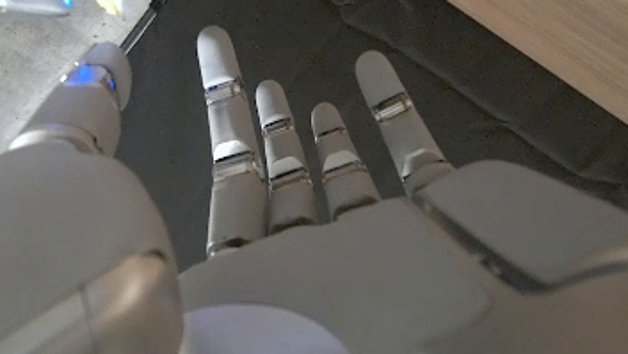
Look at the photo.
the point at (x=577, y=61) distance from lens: 494 mm
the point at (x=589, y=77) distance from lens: 500 mm
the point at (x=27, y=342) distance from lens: 38 mm
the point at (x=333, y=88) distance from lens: 630 mm
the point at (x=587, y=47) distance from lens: 463 mm
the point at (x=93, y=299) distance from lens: 42 mm
